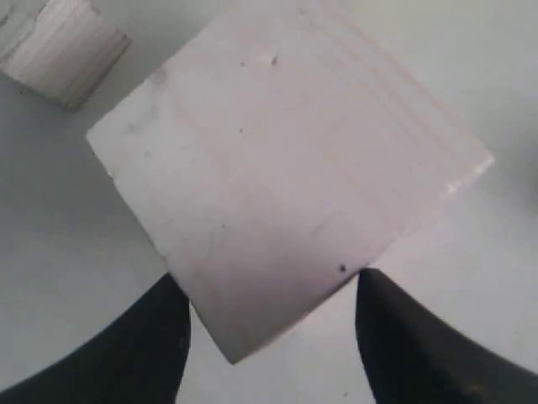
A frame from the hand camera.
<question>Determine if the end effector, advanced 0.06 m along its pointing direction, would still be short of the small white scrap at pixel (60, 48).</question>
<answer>Yes.</answer>
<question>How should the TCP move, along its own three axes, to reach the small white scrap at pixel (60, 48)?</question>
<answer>10.2 cm to the left; 6.5 cm up; 11.6 cm forward.</answer>
